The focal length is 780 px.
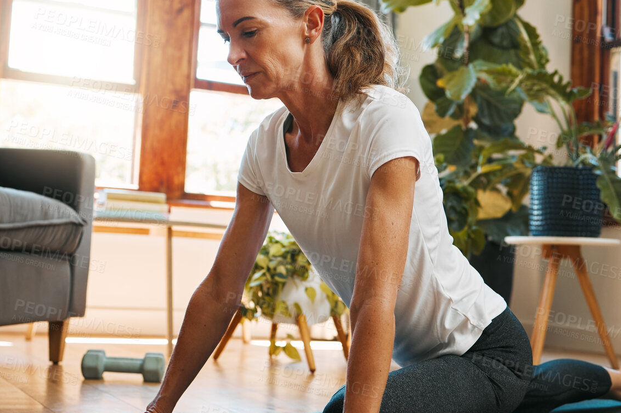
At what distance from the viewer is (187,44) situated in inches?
162

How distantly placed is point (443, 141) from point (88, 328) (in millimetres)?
1859

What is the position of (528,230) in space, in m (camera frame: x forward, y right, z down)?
(3.27, 0.91, 0.10)

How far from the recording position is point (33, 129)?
386 cm

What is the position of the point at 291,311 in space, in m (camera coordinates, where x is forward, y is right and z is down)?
(2.52, -0.06, 0.34)

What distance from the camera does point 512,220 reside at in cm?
326

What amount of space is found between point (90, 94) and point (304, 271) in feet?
6.56

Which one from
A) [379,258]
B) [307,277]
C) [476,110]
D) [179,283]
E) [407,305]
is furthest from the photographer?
[179,283]

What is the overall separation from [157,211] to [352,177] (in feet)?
5.84

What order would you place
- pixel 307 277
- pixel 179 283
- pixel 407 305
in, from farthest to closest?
pixel 179 283 > pixel 307 277 > pixel 407 305

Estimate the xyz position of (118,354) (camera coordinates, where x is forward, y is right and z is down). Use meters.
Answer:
(2.86, -0.70, 0.54)

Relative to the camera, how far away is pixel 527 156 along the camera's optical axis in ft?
9.95

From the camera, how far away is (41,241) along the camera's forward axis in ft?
7.01

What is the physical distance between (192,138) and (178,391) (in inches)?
114

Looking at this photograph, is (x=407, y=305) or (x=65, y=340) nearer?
(x=407, y=305)

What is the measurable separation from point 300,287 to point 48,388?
854 millimetres

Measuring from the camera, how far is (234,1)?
48.7 inches

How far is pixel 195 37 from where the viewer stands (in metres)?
4.17

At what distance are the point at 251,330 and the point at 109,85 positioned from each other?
144cm

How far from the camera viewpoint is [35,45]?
153 inches

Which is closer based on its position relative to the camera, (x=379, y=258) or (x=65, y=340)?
(x=379, y=258)

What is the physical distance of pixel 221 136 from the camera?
167 inches

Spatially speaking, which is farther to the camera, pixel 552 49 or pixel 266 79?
pixel 552 49
